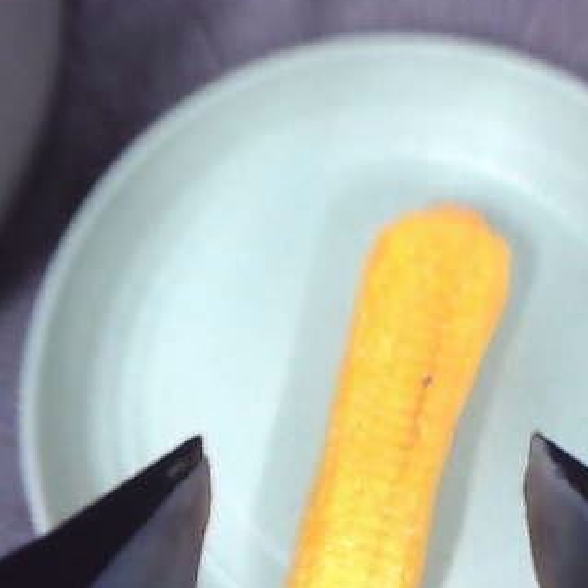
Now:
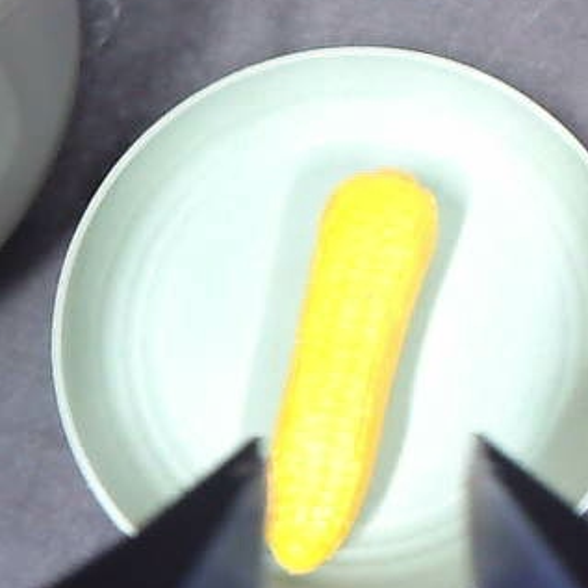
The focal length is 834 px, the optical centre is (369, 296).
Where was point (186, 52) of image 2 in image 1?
[197, 30]
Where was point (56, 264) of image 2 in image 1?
[29, 300]
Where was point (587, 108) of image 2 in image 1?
out of view
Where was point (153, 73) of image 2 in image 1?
[152, 54]
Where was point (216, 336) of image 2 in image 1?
[225, 399]
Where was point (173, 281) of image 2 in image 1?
[174, 327]
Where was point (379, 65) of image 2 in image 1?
[441, 67]
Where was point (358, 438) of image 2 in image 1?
[406, 568]
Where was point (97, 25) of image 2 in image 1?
out of view
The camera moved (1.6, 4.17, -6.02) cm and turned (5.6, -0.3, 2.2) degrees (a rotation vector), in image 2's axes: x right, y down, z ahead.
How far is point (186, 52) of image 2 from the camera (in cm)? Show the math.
Match in image 1: (197, 30)
Lens distortion: small
Without the rotation = (197, 30) rotated by (-5.6, 0.3, -2.2) degrees = (198, 124)
Disparity in y = 124 − 52 = 72 px
Pixels from centre = 124 − 296 = -172 px
Depth = (focal length × move down − pixels from centre × move ahead) ÷ disparity = (834 × 4.17 − (-172) × (-6.02)) ÷ 72 = (3477.78 − 1035.44) ÷ 72 = 2442.34 ÷ 72 = 33.9 cm
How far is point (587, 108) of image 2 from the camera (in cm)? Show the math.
Match in image 1: out of view, so can't triangulate
Depth ≈ 32.1 cm
